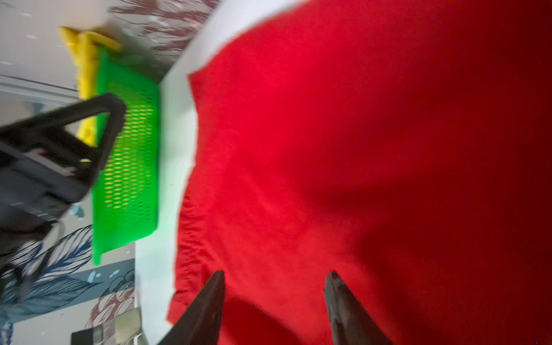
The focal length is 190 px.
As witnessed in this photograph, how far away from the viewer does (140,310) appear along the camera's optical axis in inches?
20.39

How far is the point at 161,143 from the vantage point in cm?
39.9

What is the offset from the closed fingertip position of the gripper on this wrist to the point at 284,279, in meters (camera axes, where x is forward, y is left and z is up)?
(0.049, -0.008, -0.025)

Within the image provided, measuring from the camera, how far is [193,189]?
0.787 feet

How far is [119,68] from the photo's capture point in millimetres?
349

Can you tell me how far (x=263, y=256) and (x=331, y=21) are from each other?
0.161m

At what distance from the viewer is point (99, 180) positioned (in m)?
0.322

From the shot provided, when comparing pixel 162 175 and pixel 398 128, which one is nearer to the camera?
pixel 398 128

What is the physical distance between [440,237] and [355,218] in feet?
0.117

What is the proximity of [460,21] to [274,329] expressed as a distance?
198mm

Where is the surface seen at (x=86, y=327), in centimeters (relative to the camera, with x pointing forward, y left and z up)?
(55.8, 54.4, -42.6)

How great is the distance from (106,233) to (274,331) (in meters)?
0.341

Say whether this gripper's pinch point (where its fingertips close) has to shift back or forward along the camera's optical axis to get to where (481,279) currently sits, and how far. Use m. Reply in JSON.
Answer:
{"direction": "back", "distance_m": 0.022}

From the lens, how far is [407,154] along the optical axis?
3.49 inches

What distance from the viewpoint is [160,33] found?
0.334 m

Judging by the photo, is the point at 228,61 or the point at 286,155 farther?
the point at 228,61

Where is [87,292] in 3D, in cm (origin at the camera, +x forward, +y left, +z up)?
(56.2, 54.6, -33.5)

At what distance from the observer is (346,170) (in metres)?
0.110

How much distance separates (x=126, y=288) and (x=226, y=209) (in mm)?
689

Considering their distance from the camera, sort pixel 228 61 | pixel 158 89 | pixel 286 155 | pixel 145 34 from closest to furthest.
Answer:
pixel 286 155 < pixel 228 61 < pixel 145 34 < pixel 158 89

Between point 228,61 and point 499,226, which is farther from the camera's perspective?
point 228,61

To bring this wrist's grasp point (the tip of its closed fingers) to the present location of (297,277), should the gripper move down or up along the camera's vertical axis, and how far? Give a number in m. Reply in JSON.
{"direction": "down", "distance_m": 0.020}

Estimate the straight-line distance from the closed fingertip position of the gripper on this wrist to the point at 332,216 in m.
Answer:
0.048

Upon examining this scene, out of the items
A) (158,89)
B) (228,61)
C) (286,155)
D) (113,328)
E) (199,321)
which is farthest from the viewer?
(113,328)

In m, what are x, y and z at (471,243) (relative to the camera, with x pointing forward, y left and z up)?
(0.074, -0.075, -0.026)

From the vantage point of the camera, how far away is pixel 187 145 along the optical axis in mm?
293

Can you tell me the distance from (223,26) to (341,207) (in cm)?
22.4
